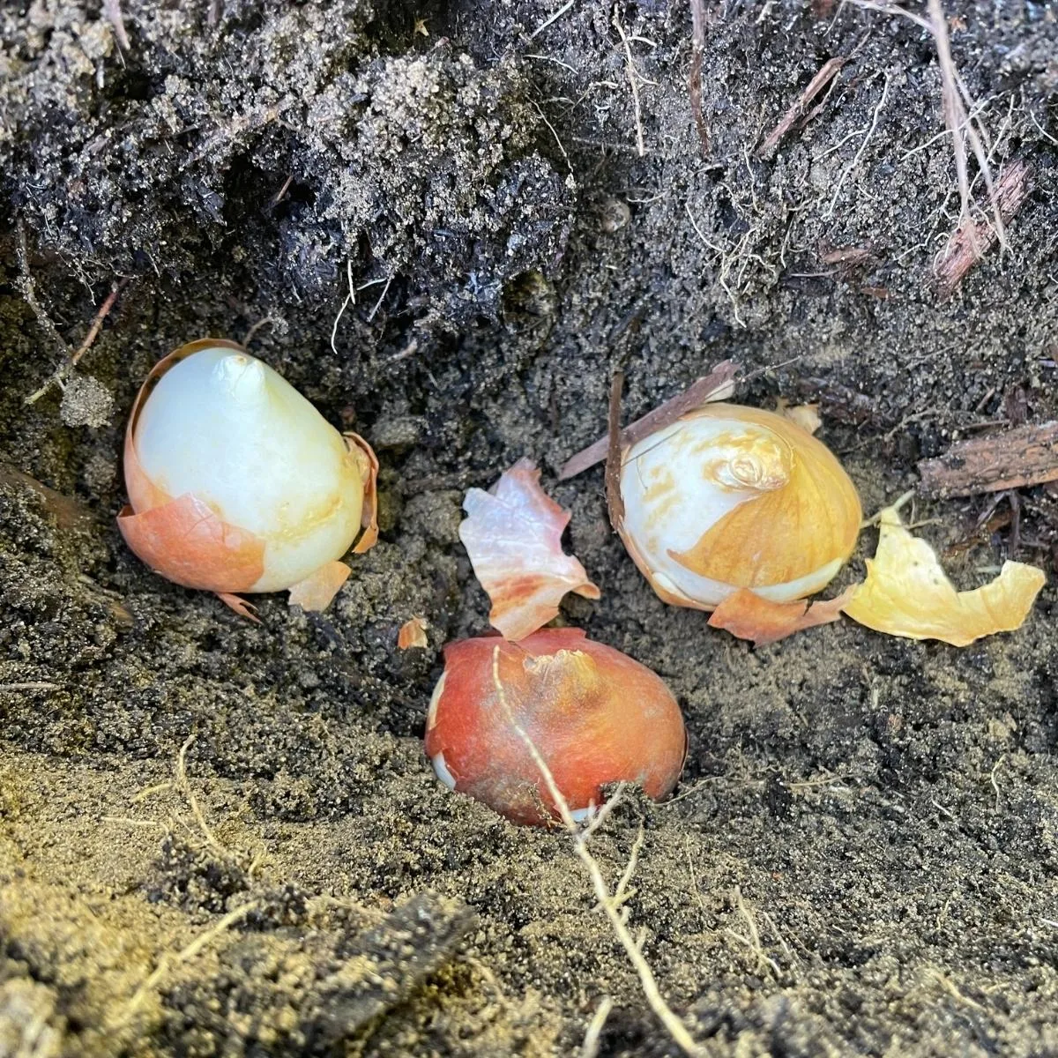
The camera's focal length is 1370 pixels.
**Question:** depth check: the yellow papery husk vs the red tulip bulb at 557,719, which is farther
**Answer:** From the camera's viewpoint, the farther of the yellow papery husk and the red tulip bulb at 557,719 is the yellow papery husk.

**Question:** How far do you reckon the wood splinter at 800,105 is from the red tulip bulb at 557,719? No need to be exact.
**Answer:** The distance separating the wood splinter at 800,105 and the red tulip bulb at 557,719 is roughly 11cm.

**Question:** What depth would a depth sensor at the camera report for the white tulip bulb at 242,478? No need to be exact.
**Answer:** The distance between the lens and the white tulip bulb at 242,478 is 22cm.

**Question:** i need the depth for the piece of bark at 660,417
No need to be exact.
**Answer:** The piece of bark at 660,417 lies at roughly 25cm from the camera.

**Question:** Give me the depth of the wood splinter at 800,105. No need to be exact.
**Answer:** The distance from the camera to the wood splinter at 800,105 comes out to 22cm.

